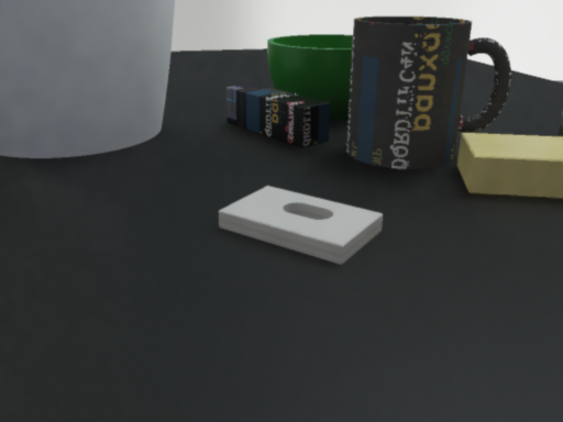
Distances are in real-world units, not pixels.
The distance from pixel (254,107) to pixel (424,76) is 14.0 centimeters.
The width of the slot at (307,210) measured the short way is 1.4 centimeters.
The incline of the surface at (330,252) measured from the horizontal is 90°.
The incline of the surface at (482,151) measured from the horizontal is 1°.
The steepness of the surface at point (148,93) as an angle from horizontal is 79°.
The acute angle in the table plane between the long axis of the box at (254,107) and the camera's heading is 40°.
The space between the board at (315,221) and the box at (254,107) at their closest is 10.0 centimeters.
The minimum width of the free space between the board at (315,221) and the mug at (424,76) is 8.8 centimeters.
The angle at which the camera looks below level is 23°.
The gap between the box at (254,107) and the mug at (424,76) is 1.7 centimeters.
